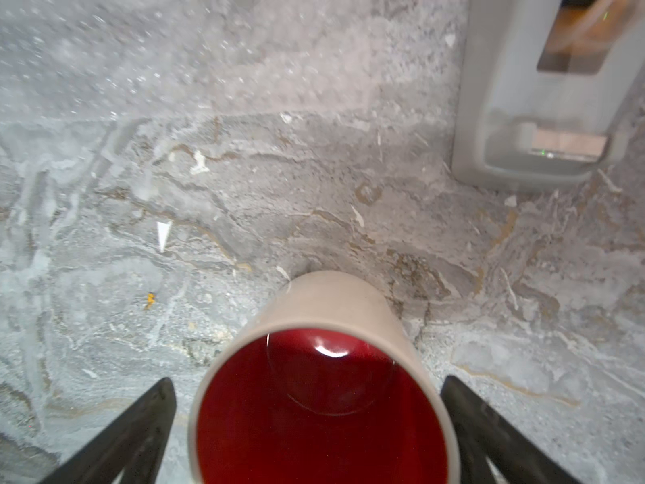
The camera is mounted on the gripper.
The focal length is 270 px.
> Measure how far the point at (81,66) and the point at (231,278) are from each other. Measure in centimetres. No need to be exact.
About 16 centimetres.
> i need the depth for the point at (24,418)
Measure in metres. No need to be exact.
About 0.19 metres.
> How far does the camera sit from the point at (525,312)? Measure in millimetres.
About 153 millimetres.
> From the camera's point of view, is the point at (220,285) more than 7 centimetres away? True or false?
True.
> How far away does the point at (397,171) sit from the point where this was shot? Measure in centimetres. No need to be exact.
About 15 centimetres.
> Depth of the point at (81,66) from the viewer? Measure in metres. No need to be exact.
About 0.17 metres.
